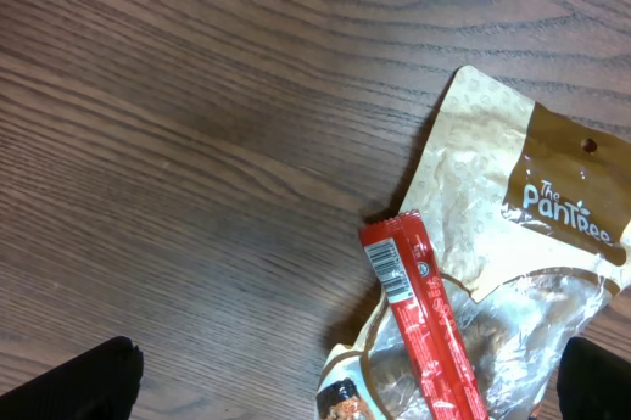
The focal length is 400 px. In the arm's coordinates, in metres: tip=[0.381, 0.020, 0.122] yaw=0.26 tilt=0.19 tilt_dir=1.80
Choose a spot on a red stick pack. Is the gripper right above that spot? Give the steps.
Red stick pack: pixel (396, 242)
Spot straight below the gripper: (340, 221)
Offset right in the picture ≈ 0.030 m
Offset up in the picture ≈ -0.006 m
Picture right, in the arm's axes = (cos(yaw), sin(yaw)) = (cos(0.26), sin(0.26)) = (0.966, 0.257)
Picture up, in the arm's axes = (-sin(yaw), cos(yaw)) = (-0.257, 0.966)
Move = offset right · picture right + offset up · picture up = 0.030 · (0.966, 0.257) + (-0.006) · (-0.257, 0.966) = (0.031, 0.002) m
Goal = tip + move = (0.381, 0.020) + (0.031, 0.002) = (0.412, 0.022) m
Distance to move = √(0.031² + 0.002²) = 0.031 m
Lined up (within 0.02 m)? 0.031 ≥ 0.02, so no
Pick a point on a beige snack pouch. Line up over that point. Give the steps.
Beige snack pouch: pixel (558, 213)
Spot straight below the gripper: (340, 221)
Offset right in the picture ≈ 0.107 m
Offset up in the picture ≈ 0.012 m
Picture right, in the arm's axes = (cos(yaw), sin(yaw)) = (cos(0.26), sin(0.26)) = (0.966, 0.257)
Picture up, in the arm's axes = (-sin(yaw), cos(yaw)) = (-0.257, 0.966)
Move = offset right · picture right + offset up · picture up = 0.107 · (0.966, 0.257) + 0.012 · (-0.257, 0.966) = (0.100, 0.039) m
Goal = tip + move = (0.381, 0.020) + (0.100, 0.039) = (0.481, 0.059) m
Distance to move = √(0.100² + 0.039²) = 0.107 m
Already lined up (within 0.02 m)? 0.107 ≥ 0.02, so no
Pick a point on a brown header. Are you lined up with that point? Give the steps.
Brown header: pixel (575, 180)
Spot straight below the gripper: (340, 221)
Offset right in the picture ≈ 0.116 m
Offset up in the picture ≈ 0.027 m
Picture right, in the arm's axes = (cos(yaw), sin(yaw)) = (cos(0.26), sin(0.26)) = (0.966, 0.257)
Picture up, in the arm's axes = (-sin(yaw), cos(yaw)) = (-0.257, 0.966)
Move = offset right · picture right + offset up · picture up = 0.116 · (0.966, 0.257) + 0.027 · (-0.257, 0.966) = (0.105, 0.056) m
Goal = tip + move = (0.381, 0.020) + (0.105, 0.056) = (0.486, 0.076) m
Distance to move = √(0.105² + 0.056²) = 0.119 m
Lined up (within 0.02 m)? 0.119 ≥ 0.02, so no
